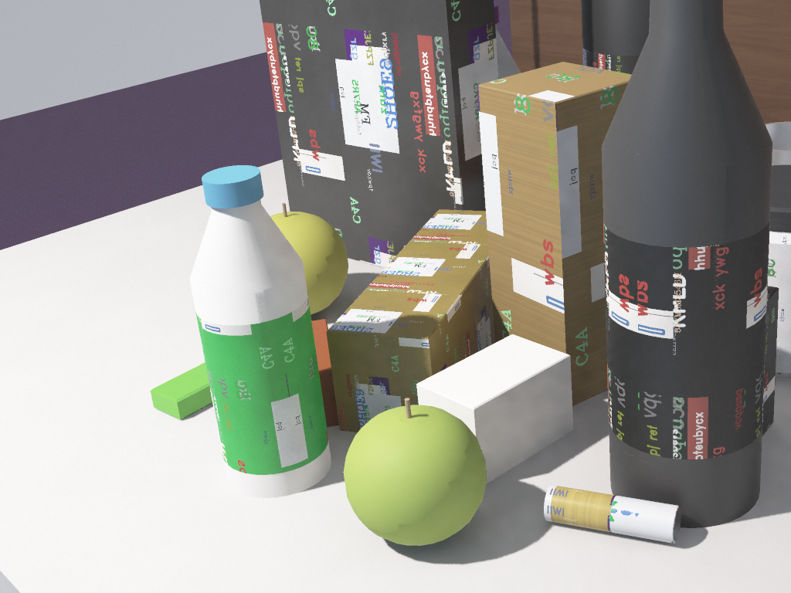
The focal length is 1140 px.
Which one is more distant from the lens: the point at 313,257 or the bottle located at 258,343?
A: the bottle located at 258,343
B: the point at 313,257
-> B
Work out how far the box located at 550,210 is from the camera's viewpoint.
A: 121.8 cm
B: 63.9 cm
C: 232.2 cm
-> B
How far are the bottle located at 258,343 and the point at 208,252 from each other?
A: 9.3 cm
B: 1.7 cm
C: 3.0 cm
D: 5.3 cm
-> D
